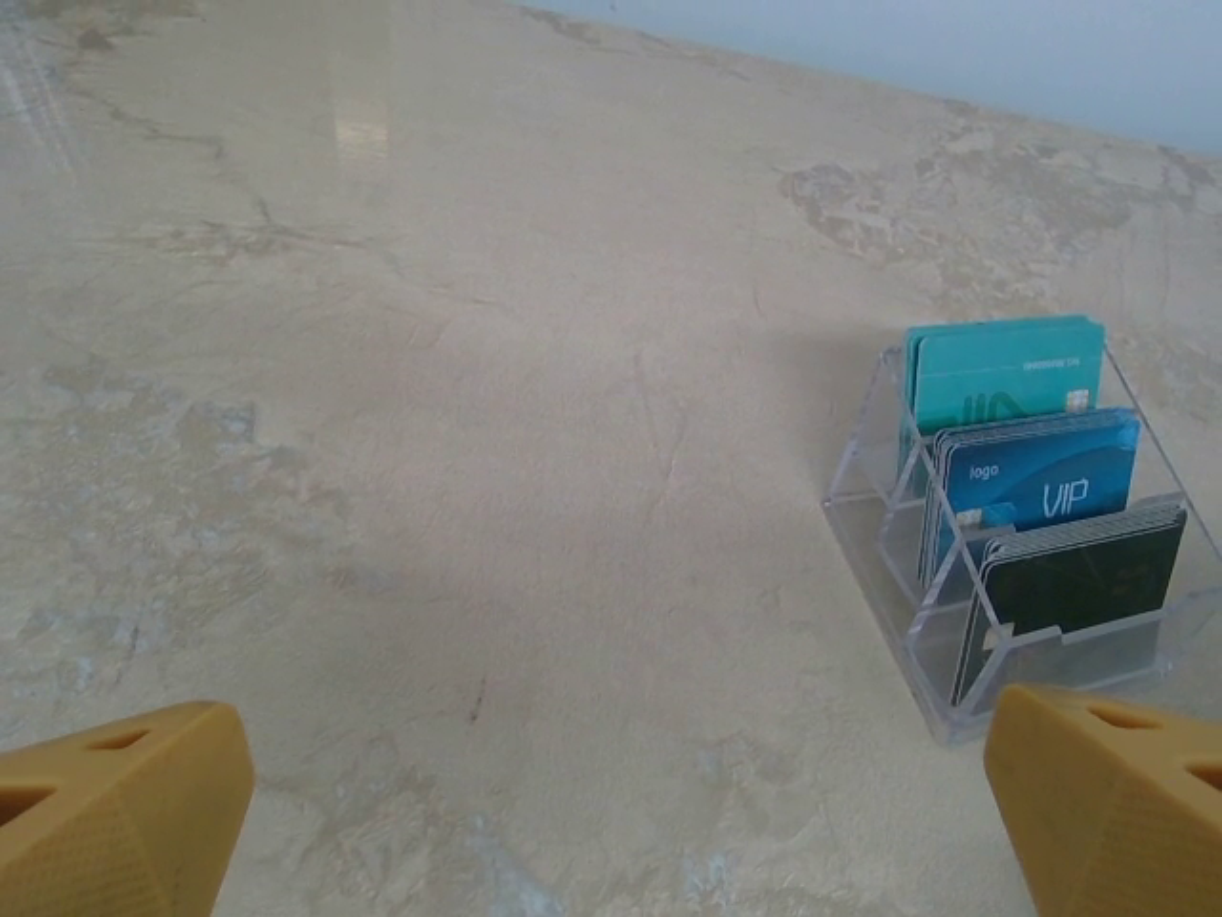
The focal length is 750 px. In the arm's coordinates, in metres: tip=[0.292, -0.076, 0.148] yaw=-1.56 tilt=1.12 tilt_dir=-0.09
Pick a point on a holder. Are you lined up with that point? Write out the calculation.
Holder: at (1148, 635)
Where the gripper would land if lowered vertically: (499, 877)
Gap right in the picture ≈ 0.207 m
Gap up in the picture ≈ 0.074 m
Picture right, in the arm's axes = (cos(yaw), sin(yaw)) = (cos(-1.56), sin(-1.56)) = (0.011, -1.000)
Picture up, in the arm's axes = (-sin(yaw), cos(yaw)) = (1.000, 0.011)
Move = gap right · picture right + gap up · picture up = 0.207 · (0.011, -1.000) + 0.074 · (1.000, 0.011) = (0.076, -0.206) m
Goal = tip + move = (0.292, -0.076) + (0.076, -0.206) = (0.368, -0.282) m
Distance to move = √(0.076² + (-0.206)²) = 0.220 m
Lined up (within 0.02 m)? 0.220 ≥ 0.02, so no
